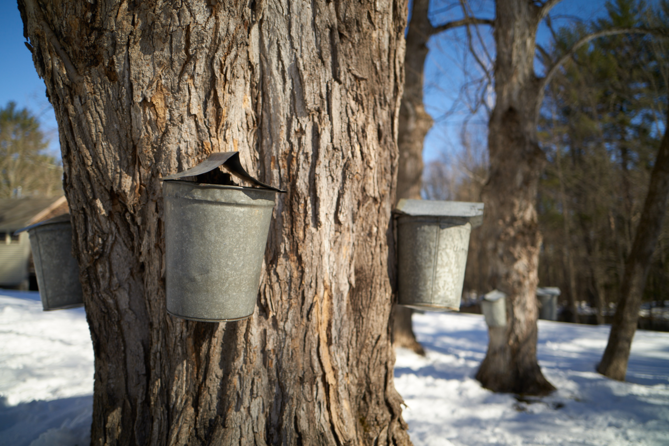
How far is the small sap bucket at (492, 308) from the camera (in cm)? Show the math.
Endpoints: (494, 289), (495, 326)
Physical size ≈ 38.6 cm
Apparent size = sqrt((495 - 494)^2 + (326 - 289)^2) = 37 px
Focal length ≈ 350 px
Depth = focal length * physical size / apparent size = 350 * 38.6 / 37 = 365.1 cm
